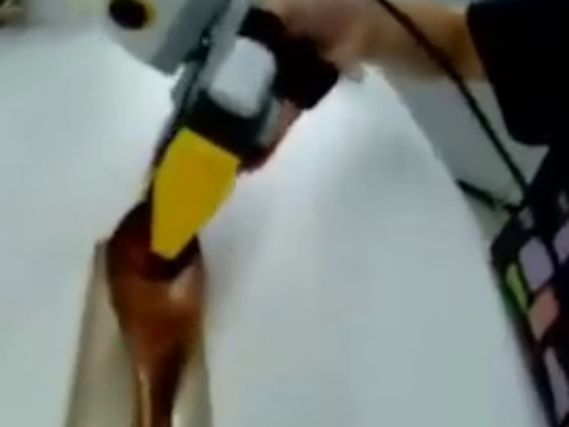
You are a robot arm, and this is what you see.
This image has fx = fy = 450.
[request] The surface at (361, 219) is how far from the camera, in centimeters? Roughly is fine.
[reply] 34 cm.
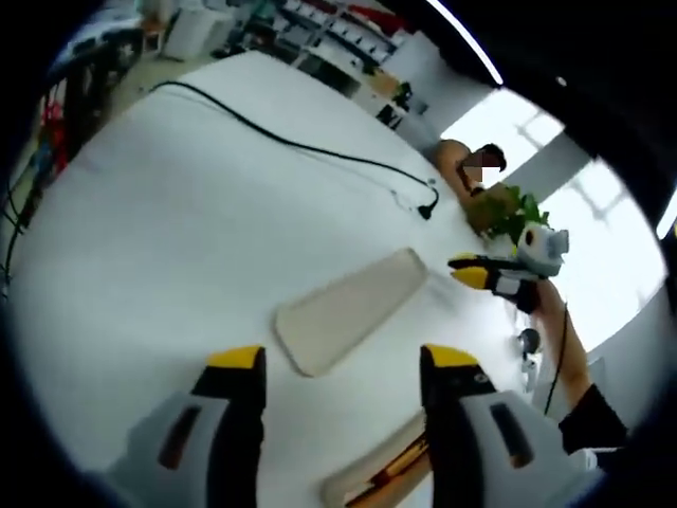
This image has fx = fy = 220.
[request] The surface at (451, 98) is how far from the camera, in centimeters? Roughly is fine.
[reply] 336 cm.
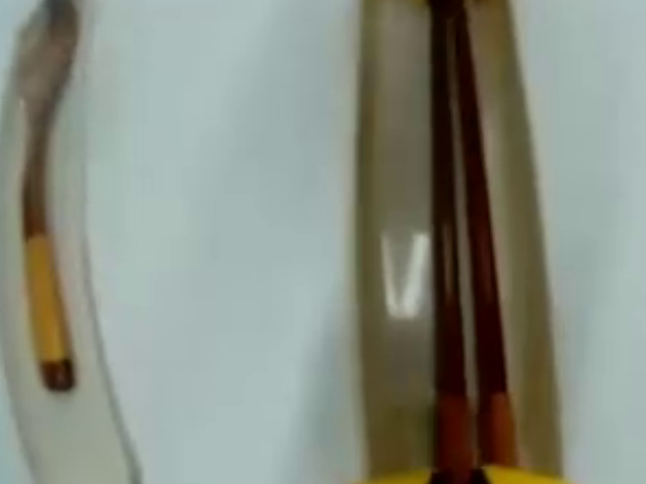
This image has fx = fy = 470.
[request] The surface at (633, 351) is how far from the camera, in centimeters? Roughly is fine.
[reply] 12 cm.
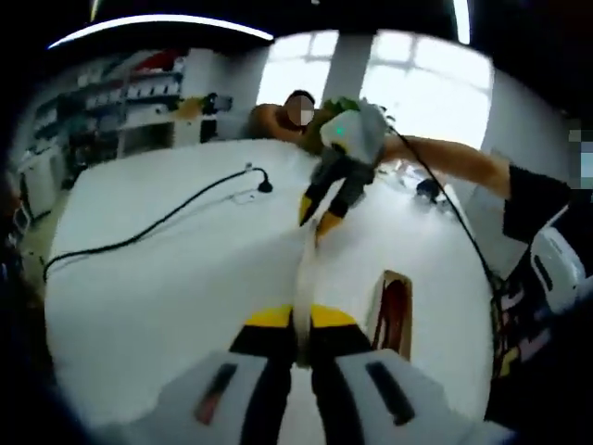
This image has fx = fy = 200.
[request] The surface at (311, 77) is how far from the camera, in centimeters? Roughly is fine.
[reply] 264 cm.
